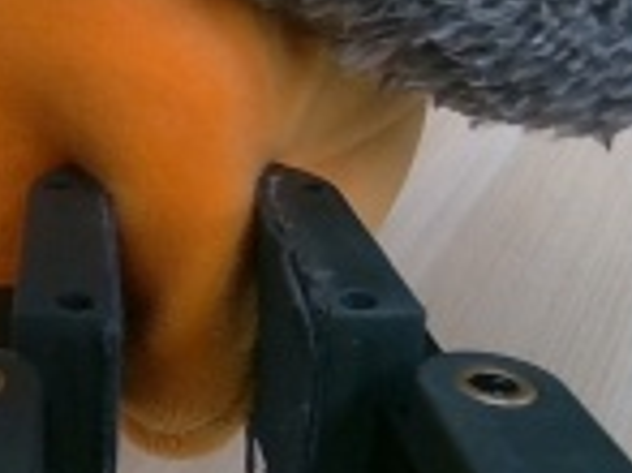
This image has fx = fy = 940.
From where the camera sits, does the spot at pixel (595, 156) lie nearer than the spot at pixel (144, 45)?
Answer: No.
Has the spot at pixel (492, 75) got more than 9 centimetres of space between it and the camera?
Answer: Yes.
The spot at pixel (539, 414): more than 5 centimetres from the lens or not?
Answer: Yes.
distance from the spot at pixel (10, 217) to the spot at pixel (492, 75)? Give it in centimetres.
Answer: About 5.5 centimetres.
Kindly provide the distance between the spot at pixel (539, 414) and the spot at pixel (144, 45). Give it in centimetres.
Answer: About 4.6 centimetres.
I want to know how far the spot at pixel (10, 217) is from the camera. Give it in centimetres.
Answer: About 10.0 centimetres.
